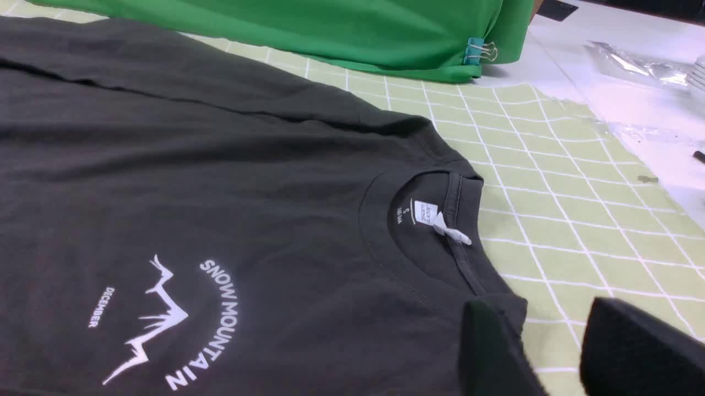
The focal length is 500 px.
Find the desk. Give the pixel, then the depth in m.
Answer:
(556, 69), 0.779 m

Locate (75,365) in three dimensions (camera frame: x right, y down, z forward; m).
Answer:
(-0.142, 0.078, 0.248)

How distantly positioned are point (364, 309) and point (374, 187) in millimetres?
130

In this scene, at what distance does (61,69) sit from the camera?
466 mm

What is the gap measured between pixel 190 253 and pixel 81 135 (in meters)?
0.158

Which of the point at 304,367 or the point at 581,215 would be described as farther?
the point at 581,215

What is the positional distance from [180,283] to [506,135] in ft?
1.253

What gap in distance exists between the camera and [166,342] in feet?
0.877

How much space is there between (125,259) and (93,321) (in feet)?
0.159

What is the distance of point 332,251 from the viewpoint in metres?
0.347

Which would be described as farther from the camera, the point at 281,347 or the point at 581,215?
the point at 581,215

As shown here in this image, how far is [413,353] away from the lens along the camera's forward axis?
291 mm

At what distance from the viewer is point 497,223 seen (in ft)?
1.343

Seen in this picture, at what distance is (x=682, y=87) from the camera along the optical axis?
2.675 feet

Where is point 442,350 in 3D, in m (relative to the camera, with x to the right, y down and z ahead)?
(0.047, 0.085, 0.295)

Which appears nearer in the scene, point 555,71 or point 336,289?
point 336,289

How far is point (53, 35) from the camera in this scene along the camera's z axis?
511 mm

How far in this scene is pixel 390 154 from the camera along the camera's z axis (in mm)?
466
